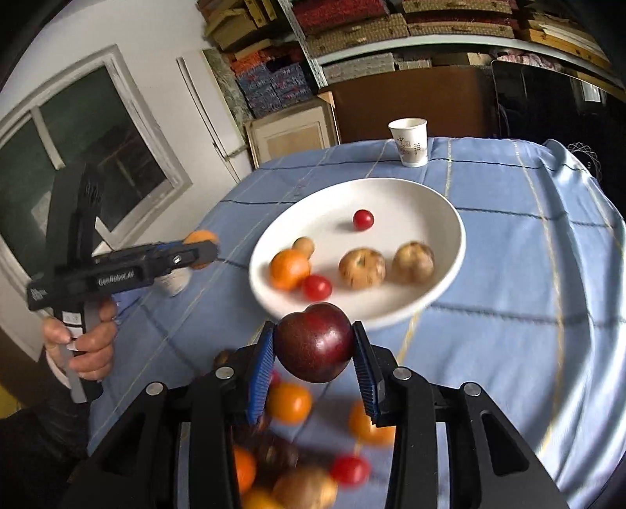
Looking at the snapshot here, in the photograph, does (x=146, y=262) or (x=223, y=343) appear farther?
(x=223, y=343)

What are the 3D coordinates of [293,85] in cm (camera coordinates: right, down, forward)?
(-13.1, -113.0, 118.6)

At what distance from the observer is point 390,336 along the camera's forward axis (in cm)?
21.0

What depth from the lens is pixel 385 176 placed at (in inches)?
16.39

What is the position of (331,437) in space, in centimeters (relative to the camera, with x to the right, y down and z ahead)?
(1.4, 14.1, 16.4)

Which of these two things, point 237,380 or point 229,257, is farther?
point 229,257

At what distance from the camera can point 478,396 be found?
2.38 inches

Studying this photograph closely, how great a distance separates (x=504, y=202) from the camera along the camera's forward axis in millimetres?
264

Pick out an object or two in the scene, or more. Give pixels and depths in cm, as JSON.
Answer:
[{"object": "dark red plum", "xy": [313, 341], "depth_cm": 10.1}, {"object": "cherry tomato", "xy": [363, 219], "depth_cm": 30.1}]

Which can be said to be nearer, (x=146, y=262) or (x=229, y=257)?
(x=146, y=262)

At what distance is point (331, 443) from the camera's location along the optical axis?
160 mm

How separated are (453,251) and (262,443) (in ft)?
0.823

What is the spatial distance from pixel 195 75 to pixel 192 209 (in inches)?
35.69

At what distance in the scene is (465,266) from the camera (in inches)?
8.95

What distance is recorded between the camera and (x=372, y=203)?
346 millimetres

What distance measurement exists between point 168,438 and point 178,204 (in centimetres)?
146.4

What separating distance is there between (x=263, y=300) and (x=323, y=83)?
136.1cm

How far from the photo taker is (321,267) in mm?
299
